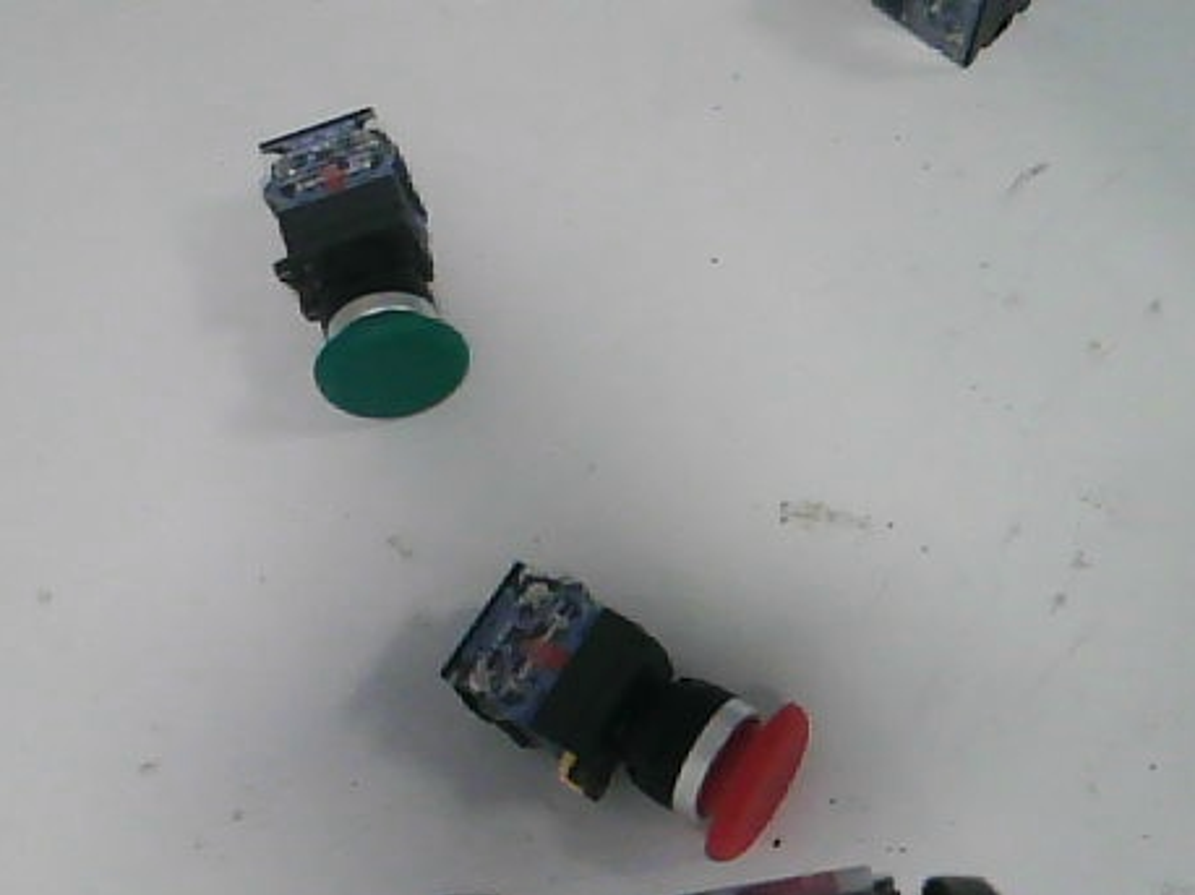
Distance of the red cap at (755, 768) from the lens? ~25.3 centimeters.
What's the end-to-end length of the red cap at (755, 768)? ~3.4 centimeters.
